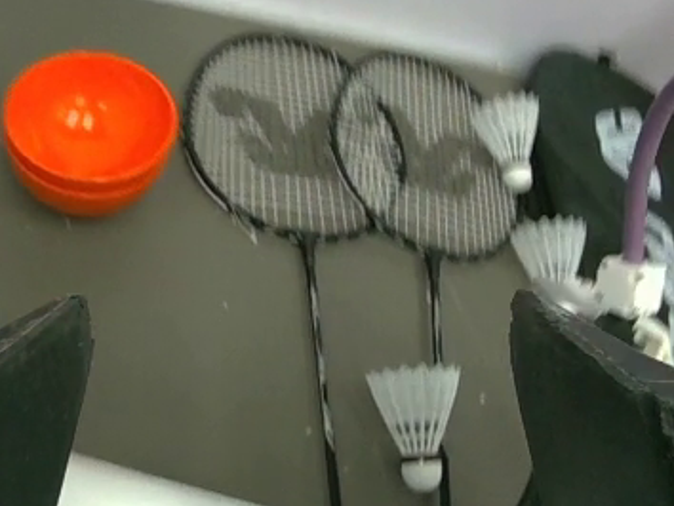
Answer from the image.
> For alignment with the gripper, which side of the frame should the shuttlecock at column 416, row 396 be shifted toward? Format: JSON
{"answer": "left"}
> fingertips past the shuttlecock after moving the gripper 0.071 metres forward? Format: JSON
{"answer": false}
